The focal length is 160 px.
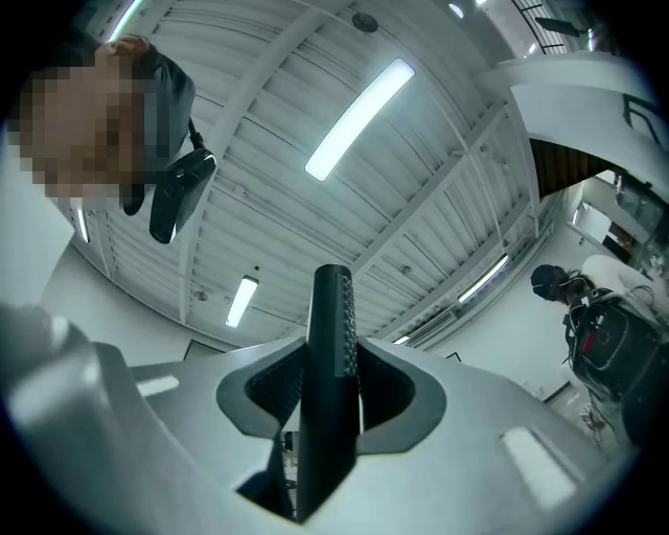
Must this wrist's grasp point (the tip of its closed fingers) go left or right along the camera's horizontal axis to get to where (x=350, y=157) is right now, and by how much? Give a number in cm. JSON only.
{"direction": "right", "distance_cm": 15.3}

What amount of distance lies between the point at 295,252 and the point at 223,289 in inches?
52.53

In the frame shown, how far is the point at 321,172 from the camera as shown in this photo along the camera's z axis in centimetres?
109.7

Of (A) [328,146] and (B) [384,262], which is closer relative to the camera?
(A) [328,146]

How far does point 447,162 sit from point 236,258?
2.72 metres

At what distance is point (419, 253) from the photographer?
210.1 centimetres

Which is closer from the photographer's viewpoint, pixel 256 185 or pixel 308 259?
pixel 256 185

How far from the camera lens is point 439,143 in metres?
1.28

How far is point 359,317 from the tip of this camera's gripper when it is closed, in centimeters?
288.6

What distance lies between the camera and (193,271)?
1818 millimetres

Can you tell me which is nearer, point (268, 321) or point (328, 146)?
point (328, 146)

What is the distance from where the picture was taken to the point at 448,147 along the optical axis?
4.266ft

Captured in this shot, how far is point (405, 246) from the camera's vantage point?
200.0 centimetres

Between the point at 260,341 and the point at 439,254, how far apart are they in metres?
3.75

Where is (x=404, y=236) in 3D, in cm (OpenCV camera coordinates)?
(87.6, -31.9, 191.4)

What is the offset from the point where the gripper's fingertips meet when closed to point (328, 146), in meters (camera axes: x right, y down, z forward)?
(-0.039, -0.877, 0.884)

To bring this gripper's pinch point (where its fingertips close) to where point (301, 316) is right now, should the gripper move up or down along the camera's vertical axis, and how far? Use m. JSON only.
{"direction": "down", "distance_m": 0.875}

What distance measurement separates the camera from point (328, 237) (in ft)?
5.93

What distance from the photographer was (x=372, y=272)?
2192mm

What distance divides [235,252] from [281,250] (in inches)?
23.08

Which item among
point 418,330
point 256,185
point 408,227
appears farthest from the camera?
point 418,330

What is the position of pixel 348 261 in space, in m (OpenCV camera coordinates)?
(0.173, 0.001, 2.031)

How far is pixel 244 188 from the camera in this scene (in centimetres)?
135.9

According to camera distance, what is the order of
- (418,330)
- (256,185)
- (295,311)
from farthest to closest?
1. (418,330)
2. (295,311)
3. (256,185)

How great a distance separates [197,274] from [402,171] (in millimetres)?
2948

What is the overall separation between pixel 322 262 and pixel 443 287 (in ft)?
7.18

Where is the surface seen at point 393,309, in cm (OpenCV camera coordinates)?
(109.3, 90.3, 280.2)
